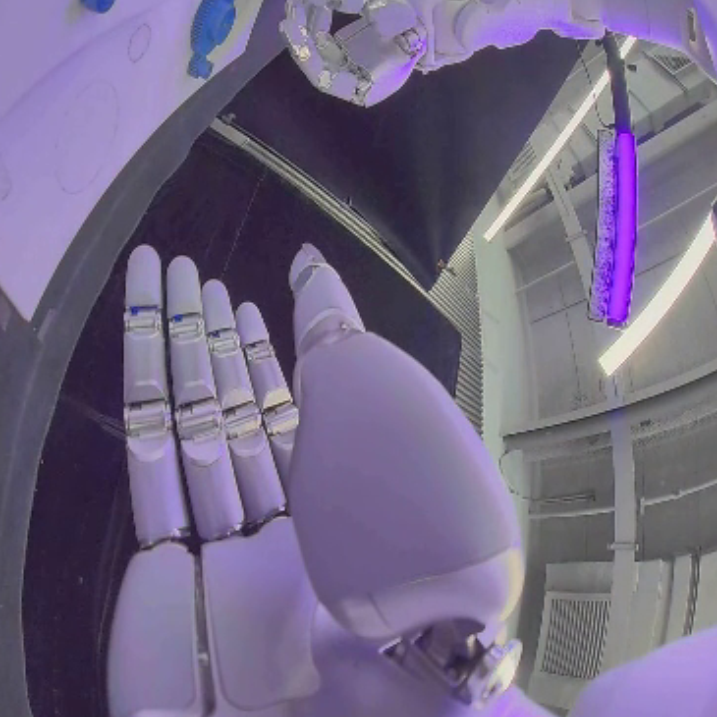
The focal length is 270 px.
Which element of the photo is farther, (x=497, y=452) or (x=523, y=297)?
(x=523, y=297)

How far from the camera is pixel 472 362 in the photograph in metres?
1.81

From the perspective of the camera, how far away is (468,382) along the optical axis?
1.74 metres

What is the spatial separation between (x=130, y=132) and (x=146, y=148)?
42 millimetres

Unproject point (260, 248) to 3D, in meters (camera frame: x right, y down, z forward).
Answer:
(-0.334, -0.303, 0.834)

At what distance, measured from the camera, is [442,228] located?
3.766 feet

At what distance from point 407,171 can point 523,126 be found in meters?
0.54

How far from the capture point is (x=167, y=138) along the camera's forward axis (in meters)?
0.20

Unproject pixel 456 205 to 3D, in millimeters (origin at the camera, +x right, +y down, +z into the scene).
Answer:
(447, -545, 1069)

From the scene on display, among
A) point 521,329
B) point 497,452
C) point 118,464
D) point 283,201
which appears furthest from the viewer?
point 521,329

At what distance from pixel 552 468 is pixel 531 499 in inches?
12.51

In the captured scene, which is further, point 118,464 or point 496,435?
point 496,435

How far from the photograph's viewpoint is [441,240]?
118.9 centimetres

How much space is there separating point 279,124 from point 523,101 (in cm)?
100.6

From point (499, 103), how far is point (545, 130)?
212.6 cm

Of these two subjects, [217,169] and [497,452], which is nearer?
[217,169]

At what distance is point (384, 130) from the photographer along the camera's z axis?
87.7cm

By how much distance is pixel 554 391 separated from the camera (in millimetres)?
2211

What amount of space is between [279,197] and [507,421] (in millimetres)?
2128

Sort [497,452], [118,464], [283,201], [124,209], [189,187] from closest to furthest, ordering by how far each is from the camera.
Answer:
[124,209] < [118,464] < [189,187] < [283,201] < [497,452]

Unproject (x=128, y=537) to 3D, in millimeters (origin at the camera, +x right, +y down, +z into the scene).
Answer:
(-647, 419, 509)

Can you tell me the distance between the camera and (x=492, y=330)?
211.0 cm

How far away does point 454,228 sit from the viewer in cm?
114.6
